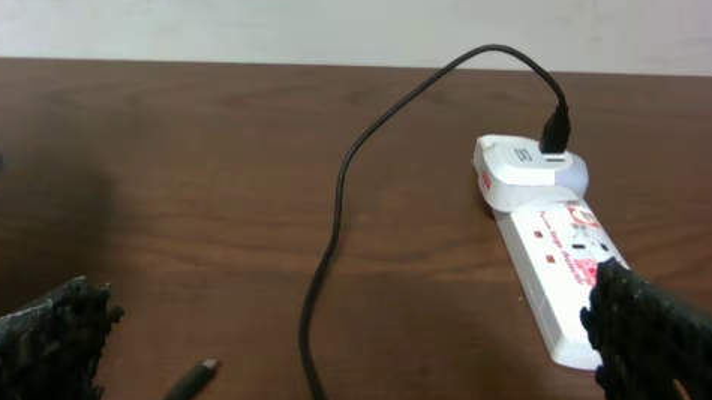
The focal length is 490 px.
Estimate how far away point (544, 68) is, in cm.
59.9
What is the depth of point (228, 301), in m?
0.300
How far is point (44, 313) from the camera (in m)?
0.080
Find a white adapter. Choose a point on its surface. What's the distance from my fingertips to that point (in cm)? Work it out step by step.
Where the fingertips would meet: pixel (333, 321), depth ~ 9.5 cm
White adapter: pixel (534, 183), depth ~ 32.7 cm
Forward = object depth - fingertip depth = 32.7 - 9.5 = 23.2 cm
Right of the fingertips ~ 13.5 cm
Down from the fingertips ~ -0.8 cm
Total distance = sqrt(forward**2 + right**2 + down**2) = sqrt(23.2**2 + 13.5**2 + (-0.8)**2) = 26.9 cm
